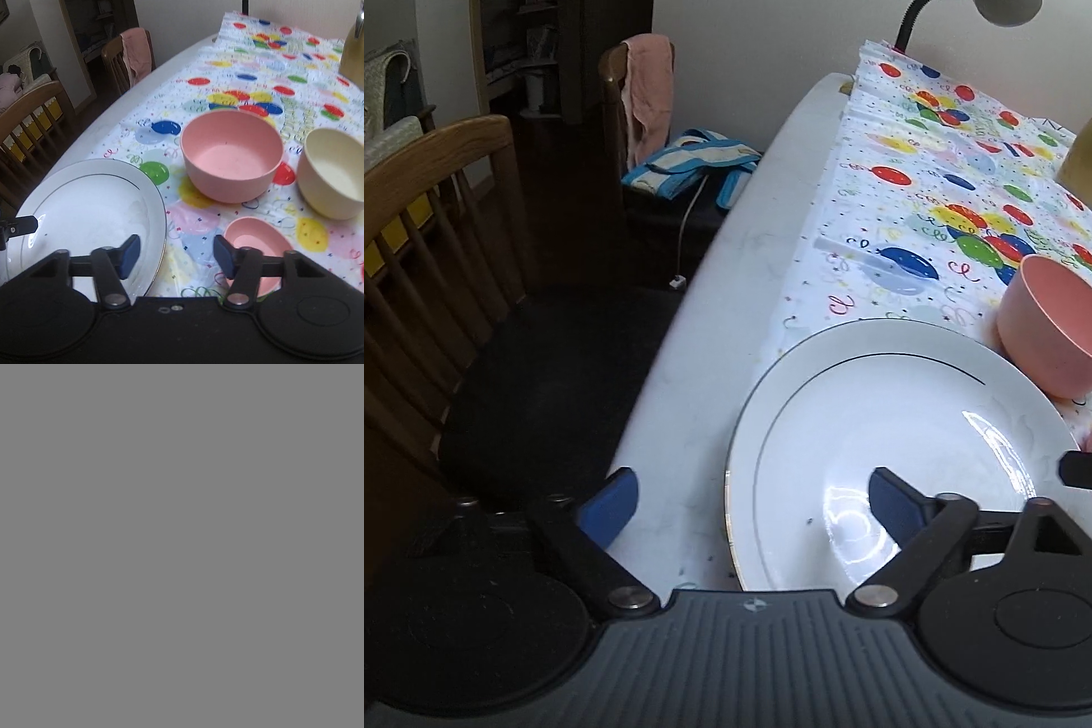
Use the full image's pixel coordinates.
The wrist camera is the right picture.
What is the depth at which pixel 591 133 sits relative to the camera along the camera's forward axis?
2090 mm

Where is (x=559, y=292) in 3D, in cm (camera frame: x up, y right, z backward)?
(12.8, -30.3, -70.3)

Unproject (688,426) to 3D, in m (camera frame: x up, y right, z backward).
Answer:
(-0.030, -0.020, -0.205)

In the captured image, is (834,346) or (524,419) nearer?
(834,346)

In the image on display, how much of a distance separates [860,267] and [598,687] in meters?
0.303

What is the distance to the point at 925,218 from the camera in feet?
1.164

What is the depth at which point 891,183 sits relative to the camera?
1.309 ft

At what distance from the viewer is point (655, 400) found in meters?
0.213

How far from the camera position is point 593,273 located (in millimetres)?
1327

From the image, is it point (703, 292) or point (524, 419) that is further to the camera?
point (524, 419)

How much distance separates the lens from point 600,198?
163.5 centimetres

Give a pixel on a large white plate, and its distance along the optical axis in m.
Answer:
(899,426), 0.203 m

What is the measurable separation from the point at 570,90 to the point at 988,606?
2.811 m

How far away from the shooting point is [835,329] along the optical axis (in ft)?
0.671

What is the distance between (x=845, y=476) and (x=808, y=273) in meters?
0.151

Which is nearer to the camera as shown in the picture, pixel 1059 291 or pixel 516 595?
pixel 516 595

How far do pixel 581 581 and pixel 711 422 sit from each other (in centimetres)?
14.4

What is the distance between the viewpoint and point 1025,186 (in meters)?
0.480
